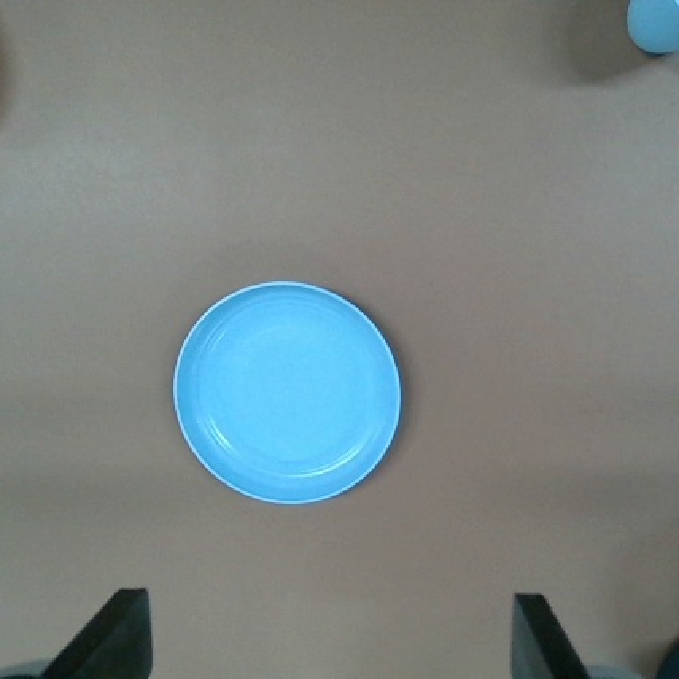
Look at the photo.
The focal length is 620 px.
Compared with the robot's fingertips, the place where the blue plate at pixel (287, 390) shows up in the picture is higher.
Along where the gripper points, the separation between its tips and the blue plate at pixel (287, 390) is 0.396 metres.
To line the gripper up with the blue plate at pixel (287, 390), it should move 0.067 metres to the left and 0.009 metres up.
